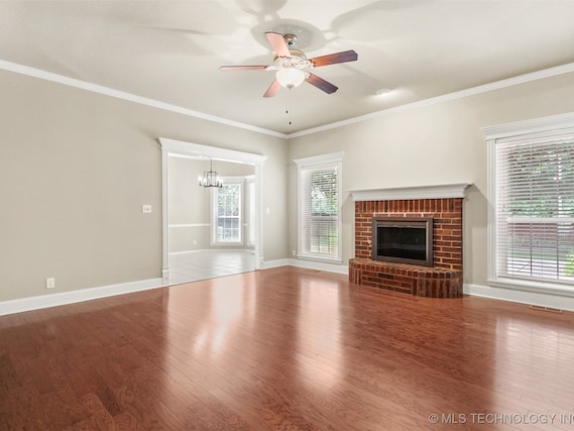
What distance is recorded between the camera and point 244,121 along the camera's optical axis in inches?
237

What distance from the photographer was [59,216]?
4046 mm

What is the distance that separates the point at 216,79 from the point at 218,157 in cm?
186

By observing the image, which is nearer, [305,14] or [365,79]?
[305,14]

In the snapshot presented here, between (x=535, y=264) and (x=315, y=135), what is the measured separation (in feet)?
14.2

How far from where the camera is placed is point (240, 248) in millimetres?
10135

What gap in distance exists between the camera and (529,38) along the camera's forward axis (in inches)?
123

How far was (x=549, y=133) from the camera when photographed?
379 cm

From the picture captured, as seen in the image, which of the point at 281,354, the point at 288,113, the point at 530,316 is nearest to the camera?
the point at 281,354

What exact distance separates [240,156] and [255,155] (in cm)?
39

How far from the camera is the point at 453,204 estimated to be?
14.8 ft

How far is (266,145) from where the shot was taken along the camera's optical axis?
6.69m

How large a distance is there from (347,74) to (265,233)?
3700 mm

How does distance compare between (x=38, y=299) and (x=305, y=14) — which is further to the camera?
(x=38, y=299)

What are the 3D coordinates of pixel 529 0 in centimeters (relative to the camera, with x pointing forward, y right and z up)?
(256, 201, 179)

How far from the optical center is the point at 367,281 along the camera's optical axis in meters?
5.06

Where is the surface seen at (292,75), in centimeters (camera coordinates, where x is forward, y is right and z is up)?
(297, 5, 134)

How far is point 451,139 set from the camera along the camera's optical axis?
4.62m

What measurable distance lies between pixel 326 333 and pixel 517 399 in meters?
1.52

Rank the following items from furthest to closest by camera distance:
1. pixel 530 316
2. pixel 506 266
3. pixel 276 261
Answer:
1. pixel 276 261
2. pixel 506 266
3. pixel 530 316

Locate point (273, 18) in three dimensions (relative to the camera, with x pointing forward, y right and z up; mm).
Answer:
(2828, -119, 1794)

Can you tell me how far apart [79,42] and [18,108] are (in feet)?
4.18
